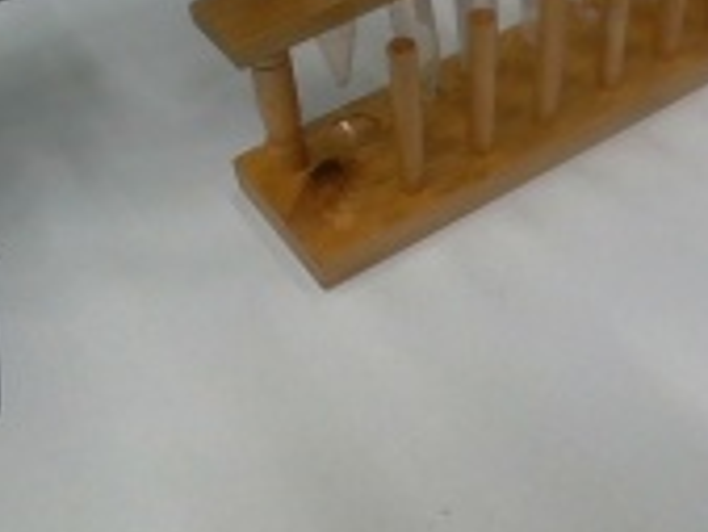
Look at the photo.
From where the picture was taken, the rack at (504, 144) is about 33 cm away.
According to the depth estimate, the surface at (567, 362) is 28 cm from the camera.
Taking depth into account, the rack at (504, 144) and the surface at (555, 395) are 10 cm apart.
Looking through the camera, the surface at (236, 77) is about 40 cm away.
